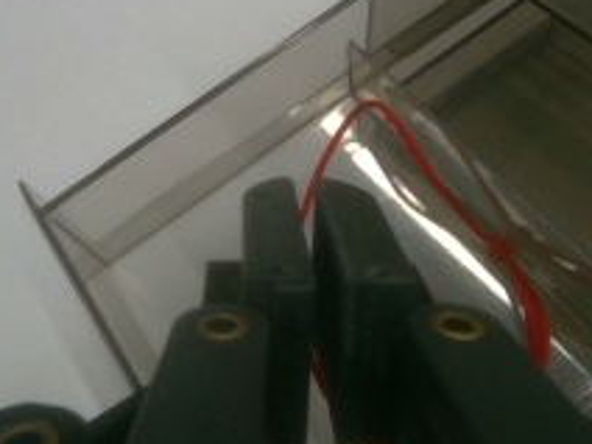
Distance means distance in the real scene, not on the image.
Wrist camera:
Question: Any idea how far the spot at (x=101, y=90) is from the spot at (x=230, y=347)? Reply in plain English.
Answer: That's roughly 6 inches.

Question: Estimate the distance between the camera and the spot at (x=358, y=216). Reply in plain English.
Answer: 3 inches, roughly.

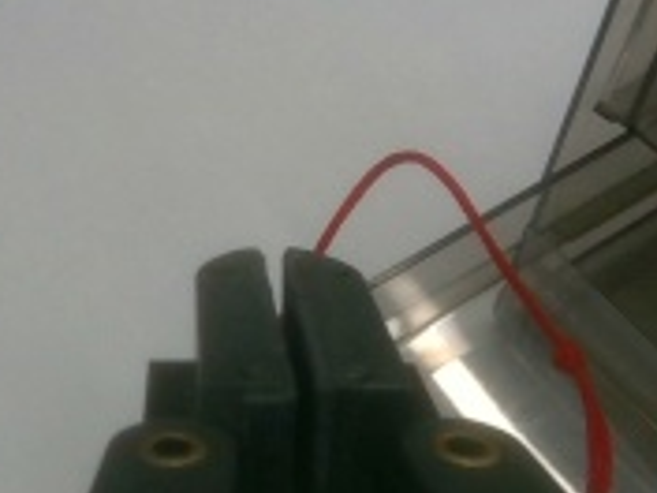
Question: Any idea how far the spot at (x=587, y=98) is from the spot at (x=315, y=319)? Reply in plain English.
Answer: That's roughly 3 inches.

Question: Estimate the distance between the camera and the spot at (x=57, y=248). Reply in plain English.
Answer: 9 inches, roughly.

